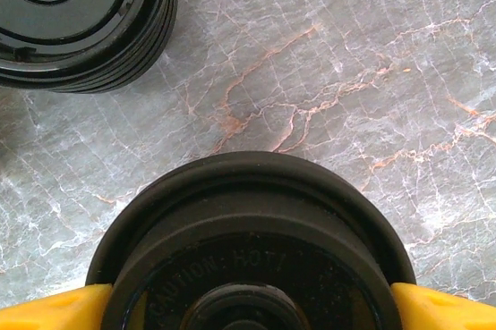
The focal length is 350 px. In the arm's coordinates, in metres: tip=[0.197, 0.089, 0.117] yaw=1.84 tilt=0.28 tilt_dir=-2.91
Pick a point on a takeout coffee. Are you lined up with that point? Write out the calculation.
Takeout coffee: pixel (251, 252)
Where the gripper would land: (251, 300)
Gap right in the image ≈ -0.001 m
Gap up in the image ≈ 0.020 m
Image right, in the arm's axes = (cos(yaw), sin(yaw)) = (cos(1.84), sin(1.84)) = (-0.266, 0.964)
Image up, in the arm's axes = (-sin(yaw), cos(yaw)) = (-0.964, -0.266)
Move = gap right * image right + gap up * image up = -0.001 * (-0.266, 0.964) + 0.020 * (-0.964, -0.266) = (-0.019, -0.006) m
Goal = tip + move = (0.197, 0.089) + (-0.019, -0.006) = (0.178, 0.083) m
Distance to move = sqrt((-0.019)^2 + (-0.006)^2) = 0.01992 m
Lined up (within 0.02 m)? 0.01992 < 0.02, so yes
